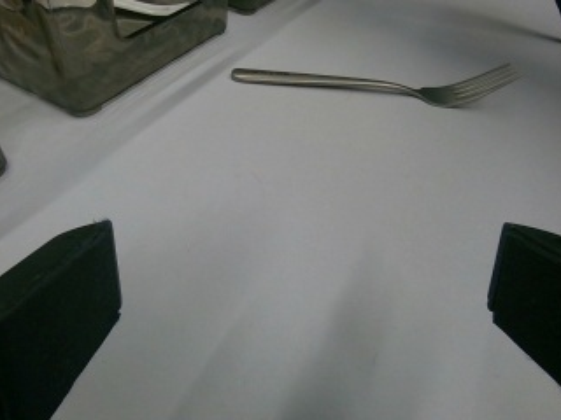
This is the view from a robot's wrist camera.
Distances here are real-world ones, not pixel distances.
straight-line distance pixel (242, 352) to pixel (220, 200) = 7.5 centimetres.
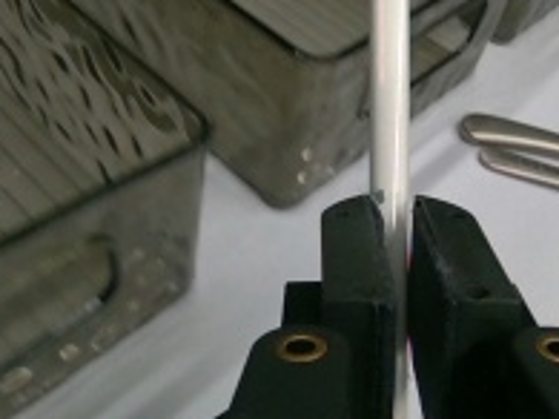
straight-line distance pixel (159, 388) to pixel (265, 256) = 6.2 centimetres.
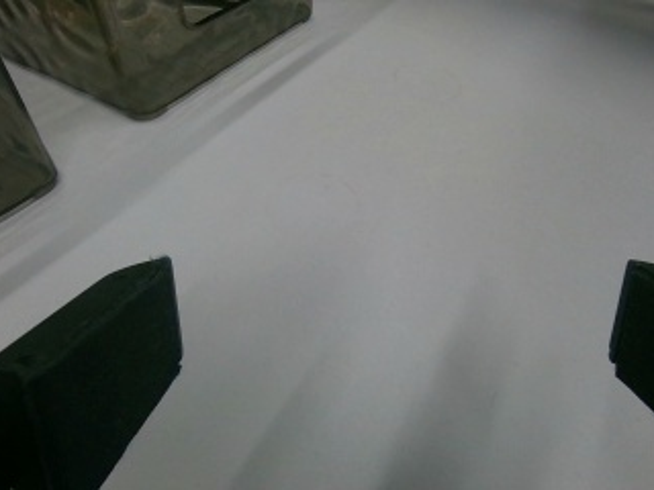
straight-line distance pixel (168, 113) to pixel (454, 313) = 16.6 centimetres.
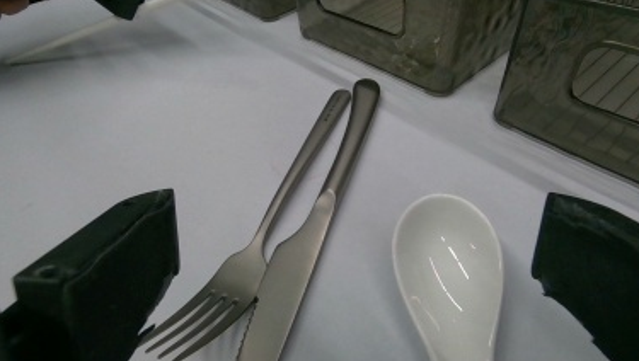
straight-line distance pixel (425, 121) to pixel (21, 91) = 33.3 centimetres.
